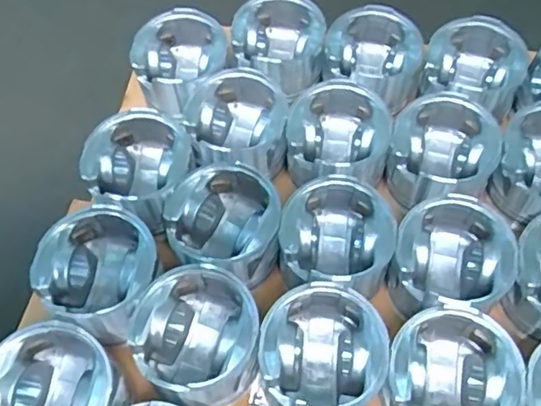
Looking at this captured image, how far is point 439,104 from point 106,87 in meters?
1.558

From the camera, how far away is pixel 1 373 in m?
0.470

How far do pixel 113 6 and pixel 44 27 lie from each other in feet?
1.134

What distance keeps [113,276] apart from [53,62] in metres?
1.685

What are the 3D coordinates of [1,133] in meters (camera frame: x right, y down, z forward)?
(-1.025, -0.265, 2.203)

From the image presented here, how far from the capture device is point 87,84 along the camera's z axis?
2.000 meters

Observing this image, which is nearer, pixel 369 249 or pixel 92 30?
pixel 369 249

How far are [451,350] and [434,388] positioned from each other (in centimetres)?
3.8

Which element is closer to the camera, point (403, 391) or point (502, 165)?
point (403, 391)

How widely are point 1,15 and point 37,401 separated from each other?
1.869 metres

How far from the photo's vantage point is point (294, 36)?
28.37 inches

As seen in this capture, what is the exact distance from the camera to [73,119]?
6.815 ft

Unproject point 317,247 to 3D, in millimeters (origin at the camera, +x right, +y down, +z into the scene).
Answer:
(48, 46, 580)

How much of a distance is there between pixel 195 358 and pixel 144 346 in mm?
61

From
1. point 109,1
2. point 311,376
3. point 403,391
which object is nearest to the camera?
point 403,391

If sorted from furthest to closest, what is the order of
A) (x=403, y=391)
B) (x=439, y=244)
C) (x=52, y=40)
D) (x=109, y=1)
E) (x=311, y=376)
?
(x=52, y=40)
(x=109, y=1)
(x=439, y=244)
(x=311, y=376)
(x=403, y=391)

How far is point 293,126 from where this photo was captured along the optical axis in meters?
0.612

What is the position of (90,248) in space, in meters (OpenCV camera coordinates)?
(-0.182, 0.046, 0.583)

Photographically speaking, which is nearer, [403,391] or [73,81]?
[403,391]

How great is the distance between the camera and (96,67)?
195.8cm

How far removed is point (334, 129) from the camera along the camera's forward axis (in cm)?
65.4

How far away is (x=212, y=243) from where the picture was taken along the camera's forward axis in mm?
603

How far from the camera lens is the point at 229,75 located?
64.1 cm
